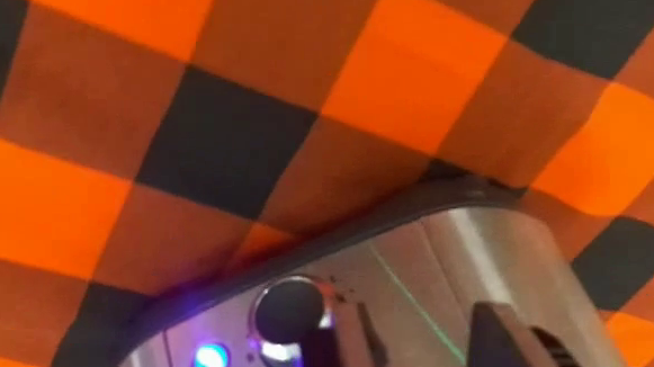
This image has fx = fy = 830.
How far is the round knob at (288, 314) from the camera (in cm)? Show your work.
Physical span ≈ 1.8 cm
Endpoints: (288, 278), (288, 343)
Span in the image = 343 - 278 = 65 px
Depth = focal length × physical span / span in the image = 830 × 1.8 / 65 = 23.0 cm
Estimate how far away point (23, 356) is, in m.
0.274
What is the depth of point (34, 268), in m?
0.248
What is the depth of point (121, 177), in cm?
23.1
